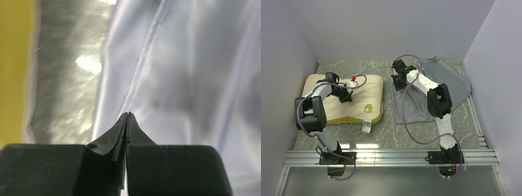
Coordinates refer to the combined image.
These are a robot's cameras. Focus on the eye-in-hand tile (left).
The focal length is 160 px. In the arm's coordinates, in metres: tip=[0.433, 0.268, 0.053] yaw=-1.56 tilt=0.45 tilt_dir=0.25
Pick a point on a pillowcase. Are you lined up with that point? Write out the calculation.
Pillowcase: pixel (183, 81)
Going straight down, the gripper lands at: (132, 100)
Error right in the image: about 0.052 m
Error up in the image: about 0.024 m
Image right, in the arm's axes = (cos(yaw), sin(yaw)) = (cos(-1.56), sin(-1.56)) = (0.011, -1.000)
Image up, in the arm's axes = (-sin(yaw), cos(yaw)) = (1.000, 0.011)
Move = error right * image right + error up * image up = 0.052 * (0.011, -1.000) + 0.024 * (1.000, 0.011) = (0.025, -0.052) m
New position = tip + move = (0.433, 0.268) + (0.025, -0.052) = (0.458, 0.216) m
Length of the move = sqrt(0.025^2 + (-0.052)^2) = 0.058 m
Lined up (within 0.02 m)? 0.058 >= 0.02, so no
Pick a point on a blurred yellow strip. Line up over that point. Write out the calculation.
Blurred yellow strip: pixel (14, 61)
Going straight down, the gripper lands at: (132, 100)
Error right in the image: about -0.118 m
Error up in the image: about 0.045 m
Image right, in the arm's axes = (cos(yaw), sin(yaw)) = (cos(-1.56), sin(-1.56)) = (0.011, -1.000)
Image up, in the arm's axes = (-sin(yaw), cos(yaw)) = (1.000, 0.011)
Move = error right * image right + error up * image up = -0.118 * (0.011, -1.000) + 0.045 * (1.000, 0.011) = (0.044, 0.118) m
New position = tip + move = (0.433, 0.268) + (0.044, 0.118) = (0.477, 0.386) m
Length of the move = sqrt(0.044^2 + 0.118^2) = 0.126 m
Lined up before moving (within 0.02 m)? 0.126 >= 0.02, so no
